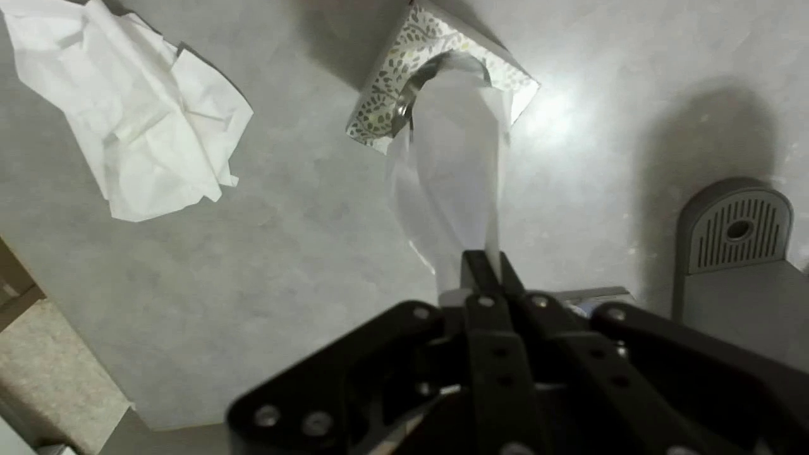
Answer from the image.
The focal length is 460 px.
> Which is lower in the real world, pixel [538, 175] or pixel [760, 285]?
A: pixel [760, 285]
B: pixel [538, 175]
B
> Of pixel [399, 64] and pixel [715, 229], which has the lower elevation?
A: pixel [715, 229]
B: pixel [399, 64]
A
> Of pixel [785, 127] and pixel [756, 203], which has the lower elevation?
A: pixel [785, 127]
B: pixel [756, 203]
A
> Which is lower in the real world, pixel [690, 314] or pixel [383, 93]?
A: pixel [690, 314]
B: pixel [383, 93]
A
